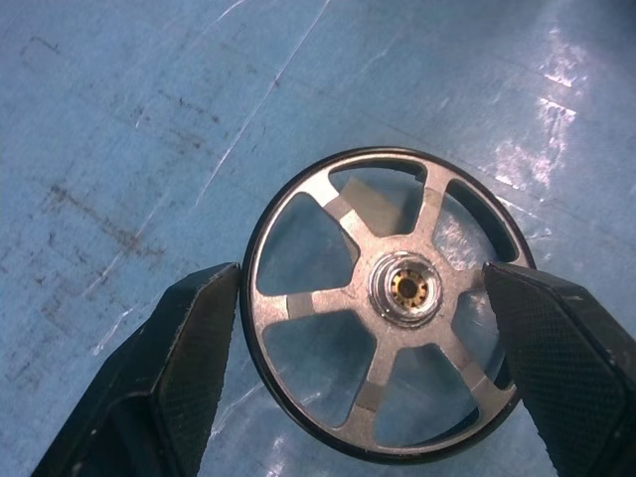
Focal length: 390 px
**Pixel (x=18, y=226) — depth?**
It's 157 millimeters away.

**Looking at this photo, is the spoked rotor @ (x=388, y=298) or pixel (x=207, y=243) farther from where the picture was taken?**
Pixel (x=207, y=243) is further.

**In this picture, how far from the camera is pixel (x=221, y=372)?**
I'd estimate 87 millimeters.

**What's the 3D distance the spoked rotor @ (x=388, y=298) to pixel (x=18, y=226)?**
My estimate is 152 millimeters.

